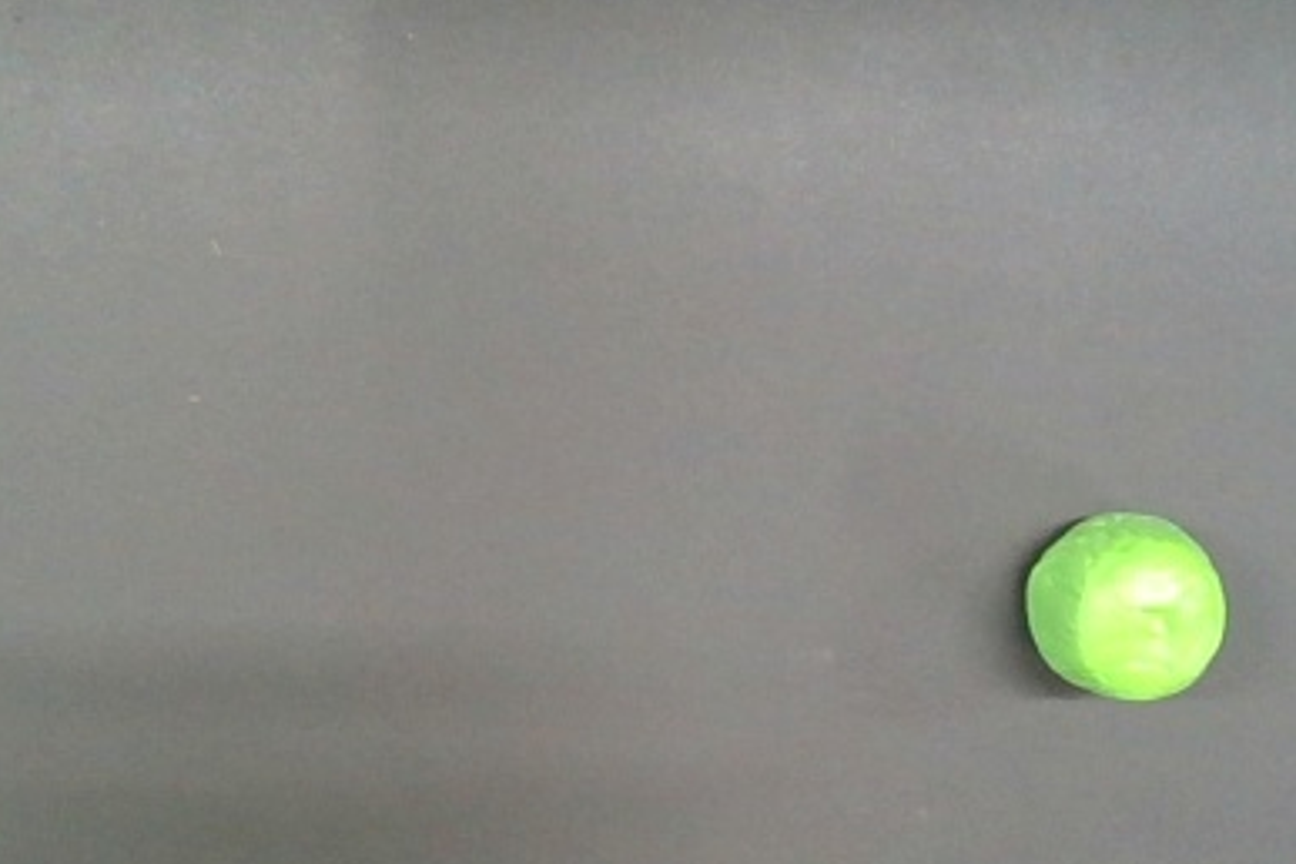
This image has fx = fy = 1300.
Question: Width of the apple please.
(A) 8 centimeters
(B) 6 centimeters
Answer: A

